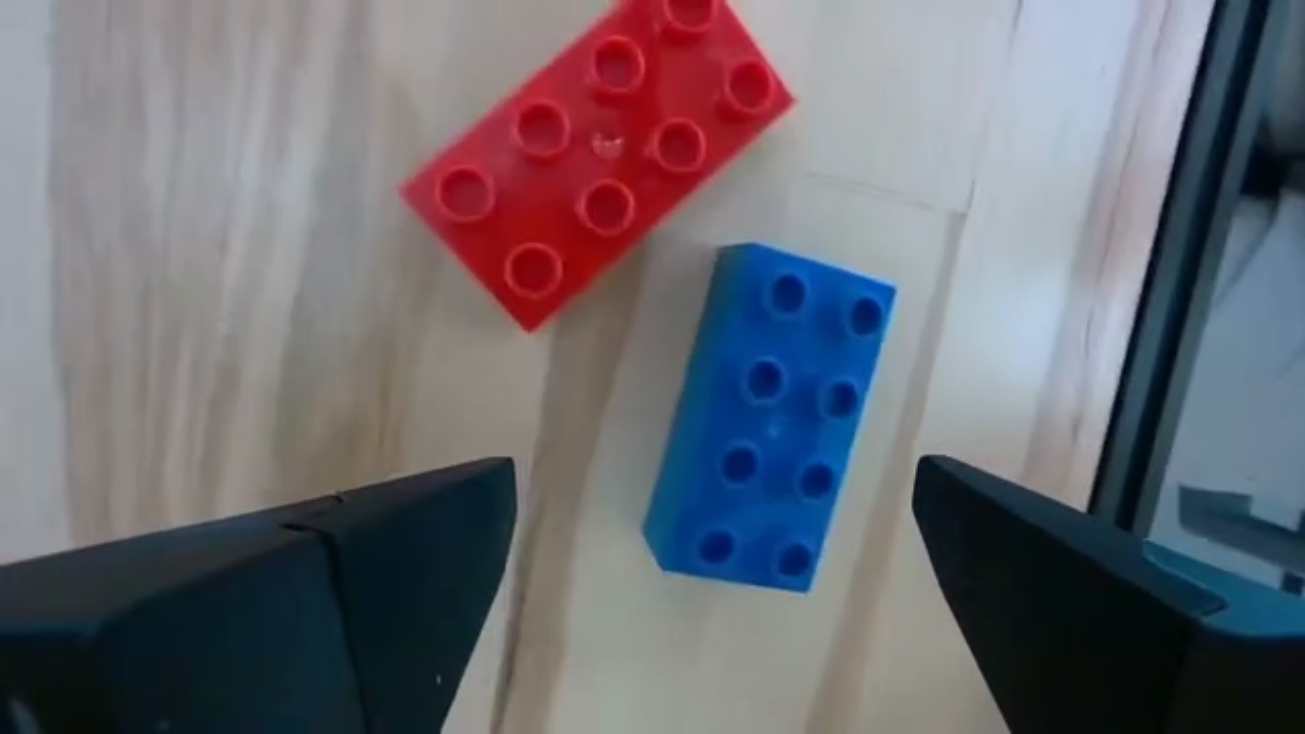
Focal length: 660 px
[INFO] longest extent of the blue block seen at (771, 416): 7cm
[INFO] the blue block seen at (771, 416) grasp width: 4cm
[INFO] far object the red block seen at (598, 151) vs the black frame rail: the black frame rail
